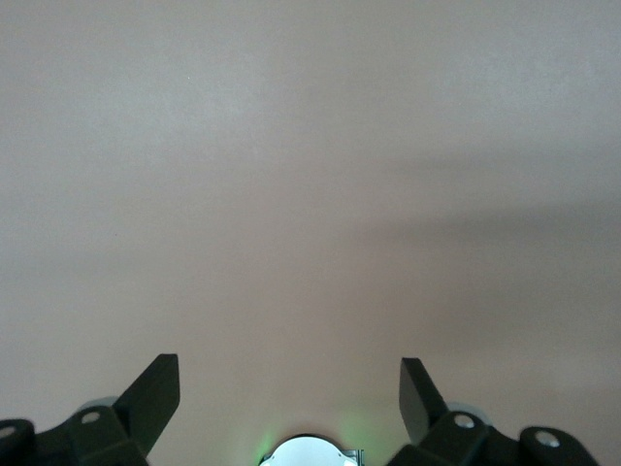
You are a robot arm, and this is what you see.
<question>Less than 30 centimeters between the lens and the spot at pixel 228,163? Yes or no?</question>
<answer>No.</answer>
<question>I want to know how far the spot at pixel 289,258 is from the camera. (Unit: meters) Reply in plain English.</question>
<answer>The estimated depth of the spot at pixel 289,258 from the camera is 0.602 meters.</answer>
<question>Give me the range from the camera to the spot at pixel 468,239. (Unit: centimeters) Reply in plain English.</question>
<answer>From the lens, the spot at pixel 468,239 is about 58.7 centimeters away.</answer>
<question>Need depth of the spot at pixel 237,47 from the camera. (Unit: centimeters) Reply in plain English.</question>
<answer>Looking through the camera, the spot at pixel 237,47 is about 51.8 centimeters away.</answer>
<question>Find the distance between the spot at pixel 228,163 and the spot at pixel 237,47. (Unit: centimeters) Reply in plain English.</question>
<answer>From the spot at pixel 228,163 to the spot at pixel 237,47 it is 16.1 centimeters.</answer>
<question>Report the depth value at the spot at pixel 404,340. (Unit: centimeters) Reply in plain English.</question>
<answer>The spot at pixel 404,340 lies at roughly 63.8 centimeters from the camera.</answer>
